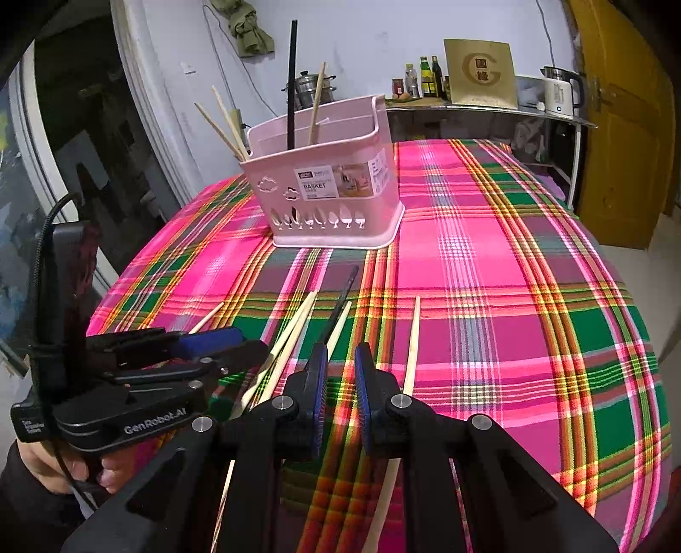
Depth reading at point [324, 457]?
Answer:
around 0.128 m
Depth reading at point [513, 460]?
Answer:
around 0.046 m
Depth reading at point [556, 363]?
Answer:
around 0.122 m
